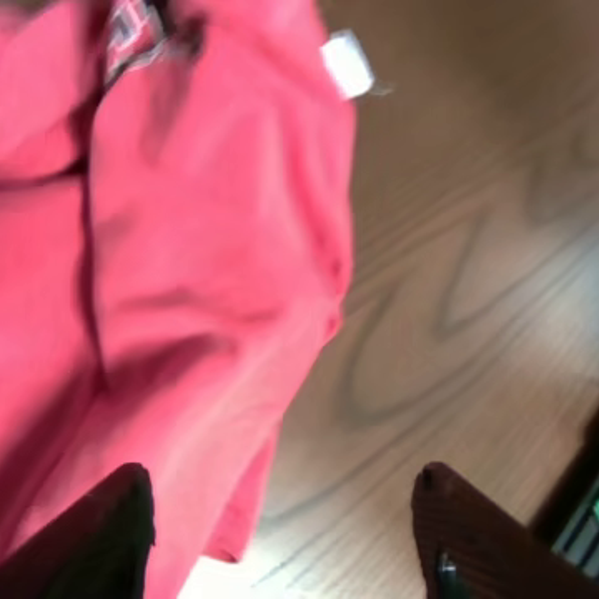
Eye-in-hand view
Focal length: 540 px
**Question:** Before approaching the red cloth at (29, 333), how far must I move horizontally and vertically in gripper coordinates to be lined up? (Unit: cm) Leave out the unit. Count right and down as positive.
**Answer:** (-12.2, 5.4)

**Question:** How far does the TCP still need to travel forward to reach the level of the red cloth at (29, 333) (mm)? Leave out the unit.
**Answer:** 150

